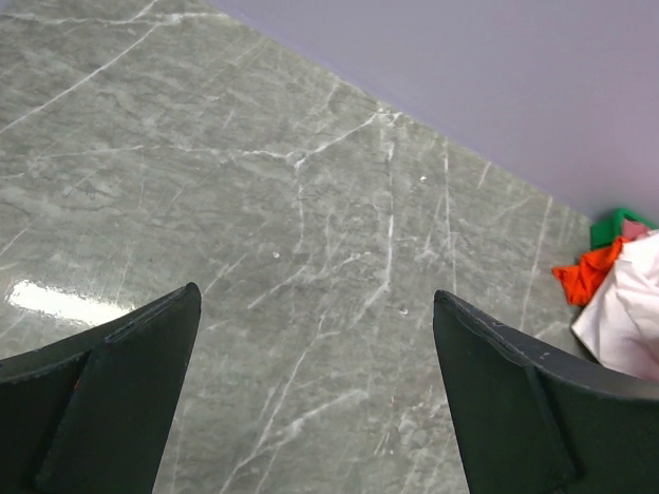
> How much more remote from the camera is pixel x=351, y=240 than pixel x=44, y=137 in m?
0.125 m
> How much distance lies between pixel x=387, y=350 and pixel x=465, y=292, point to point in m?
0.155 m
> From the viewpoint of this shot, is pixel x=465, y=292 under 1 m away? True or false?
true
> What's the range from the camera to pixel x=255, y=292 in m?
0.434 m
